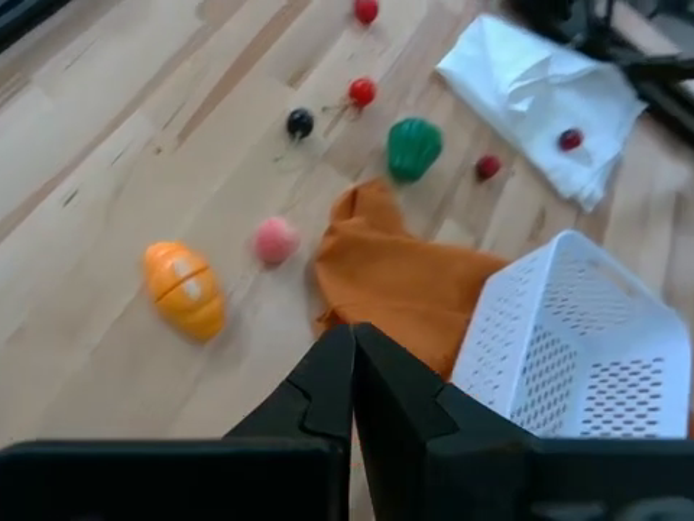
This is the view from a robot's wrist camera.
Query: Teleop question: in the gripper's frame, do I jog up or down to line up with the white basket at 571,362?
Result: Down
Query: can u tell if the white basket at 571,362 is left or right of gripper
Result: Right
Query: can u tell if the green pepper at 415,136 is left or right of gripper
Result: Right
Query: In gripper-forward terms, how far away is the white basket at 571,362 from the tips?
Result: 27.5 centimetres
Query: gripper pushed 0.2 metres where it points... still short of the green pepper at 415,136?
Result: Yes
